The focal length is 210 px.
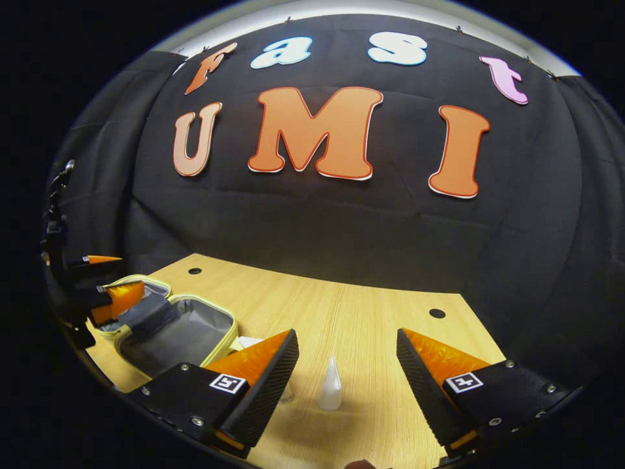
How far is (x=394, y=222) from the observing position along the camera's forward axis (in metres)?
0.523

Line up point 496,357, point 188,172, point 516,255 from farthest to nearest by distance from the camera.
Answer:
point 188,172
point 516,255
point 496,357

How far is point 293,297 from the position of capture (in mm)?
584

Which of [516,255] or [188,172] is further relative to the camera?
[188,172]

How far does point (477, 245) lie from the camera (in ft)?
1.523

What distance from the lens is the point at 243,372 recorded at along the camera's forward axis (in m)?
0.084

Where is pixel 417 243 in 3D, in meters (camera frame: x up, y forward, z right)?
(-0.029, 0.529, 0.293)

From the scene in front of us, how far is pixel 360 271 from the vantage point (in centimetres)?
62.2

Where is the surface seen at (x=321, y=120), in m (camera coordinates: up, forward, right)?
(0.343, 0.475, 0.011)

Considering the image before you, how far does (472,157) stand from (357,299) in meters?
0.566

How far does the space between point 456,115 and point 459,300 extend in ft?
2.126

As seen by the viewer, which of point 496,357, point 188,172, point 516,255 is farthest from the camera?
point 188,172

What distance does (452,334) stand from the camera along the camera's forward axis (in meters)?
0.386

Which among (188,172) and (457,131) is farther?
(188,172)

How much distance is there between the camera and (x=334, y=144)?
0.488m

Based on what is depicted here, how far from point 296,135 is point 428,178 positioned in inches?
14.67

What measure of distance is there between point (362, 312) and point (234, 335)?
1.117ft

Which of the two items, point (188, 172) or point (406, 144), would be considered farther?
point (188, 172)

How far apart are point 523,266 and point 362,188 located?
62.4 cm

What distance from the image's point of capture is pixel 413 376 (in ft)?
0.271

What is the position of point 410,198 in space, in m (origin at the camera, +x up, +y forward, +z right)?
(0.106, 0.484, 0.248)

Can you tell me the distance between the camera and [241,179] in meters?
0.606

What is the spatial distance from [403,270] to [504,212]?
37.8 cm
